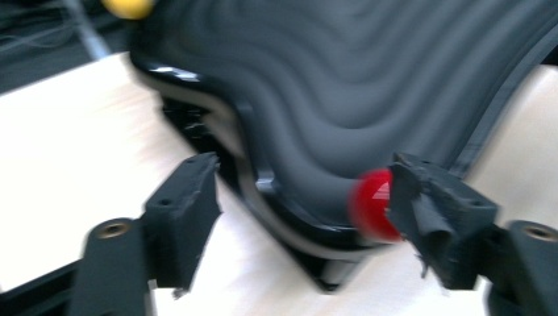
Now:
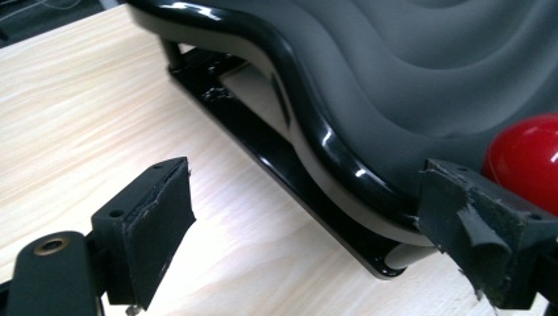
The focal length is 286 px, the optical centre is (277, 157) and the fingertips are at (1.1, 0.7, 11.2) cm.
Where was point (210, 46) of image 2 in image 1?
[192, 101]
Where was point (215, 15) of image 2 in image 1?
[194, 77]
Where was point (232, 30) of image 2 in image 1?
[208, 91]
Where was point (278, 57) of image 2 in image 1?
[243, 114]
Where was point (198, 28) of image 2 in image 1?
[182, 87]
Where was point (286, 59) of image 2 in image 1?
[248, 116]
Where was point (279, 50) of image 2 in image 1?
[243, 109]
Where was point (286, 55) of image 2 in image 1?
[248, 113]
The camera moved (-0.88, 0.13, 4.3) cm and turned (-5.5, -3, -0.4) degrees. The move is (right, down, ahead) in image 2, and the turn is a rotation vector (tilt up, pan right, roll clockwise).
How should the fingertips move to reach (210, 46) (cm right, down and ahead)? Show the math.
In image 1: (192, 101)
Lens distortion: small
With the camera's turn undone = (192, 101) rotated by (5.5, 3, 0.4) degrees = (207, 72)
Disparity in y = 72 - 46 = 26 px
Pixels from centre = 72 - 157 = -85 px
Depth = (focal length × move down - pixels from centre × move ahead) / disparity = (286 × 0.13 - (-85) × 4.3) / 26 = (37.18 - (-365.5)) / 26 = 402.68 / 26 = 15.5 cm
Right of the camera = (x - centre x) × depth / focal length = (210 - 277) × 15.5 / 286 = -3.6 cm
Down from the camera = (y - centre y) × depth / focal length = (46 - 157) × 15.5 / 286 = -6.0 cm
From the fingertips = (right, down, depth) - fingertips = (-3.6, -6.0, 15.5) - (1.1, 0.7, 11.2) = (-4.7, -6.7, 4.3) cm
Between the fingers? no
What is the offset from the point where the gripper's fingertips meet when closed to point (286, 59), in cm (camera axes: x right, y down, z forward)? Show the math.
In image 1: (248, 116)
Lens distortion: small
With the camera's turn undone = (248, 116) rotated by (5.5, 3, 0.4) degrees = (263, 88)
Disparity in y = 88 - 59 = 29 px
Pixels from centre = 88 - 157 = -69 px
Depth = (focal length × move down - pixels from centre × move ahead) / disparity = (286 × 0.13 - (-69) × 4.3) / 29 = (37.18 - (-296.7)) / 29 = 333.88 / 29 = 11.5 cm
Right of the camera = (x - centre x) × depth / focal length = (286 - 277) × 11.5 / 286 = 0.4 cm
Down from the camera = (y - centre y) × depth / focal length = (59 - 157) × 11.5 / 286 = -3.9 cm
From the fingertips = (right, down, depth) - fingertips = (0.4, -3.9, 11.5) - (1.1, 0.7, 11.2) = (-0.7, -4.6, 0.3) cm
Between the fingers? no
